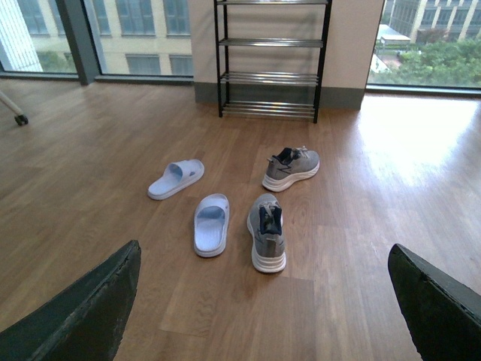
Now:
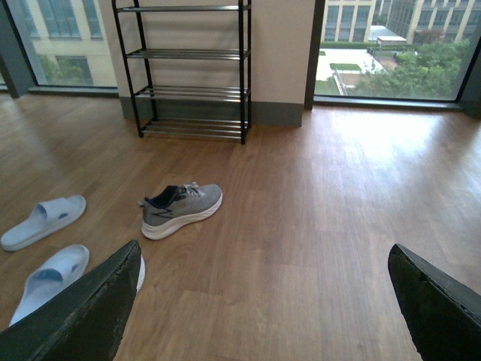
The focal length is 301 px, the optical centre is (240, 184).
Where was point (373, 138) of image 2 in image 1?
[375, 137]
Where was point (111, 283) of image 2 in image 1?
on the gripper
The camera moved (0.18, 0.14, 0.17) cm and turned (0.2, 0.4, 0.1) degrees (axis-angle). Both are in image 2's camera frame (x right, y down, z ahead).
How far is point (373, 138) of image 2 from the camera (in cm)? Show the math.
In image 1: (375, 137)
Lens distortion: small
Corrected for the turn = (375, 137) rotated by (-0.2, -0.4, -0.1) degrees = (372, 138)
Shift in x = 372 - 373 = -1 px, too small to triangulate
Depth ≈ 138.2 cm
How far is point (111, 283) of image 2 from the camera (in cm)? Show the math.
In image 1: it moves with the camera, so can't triangulate
Depth ≈ 7.9 cm
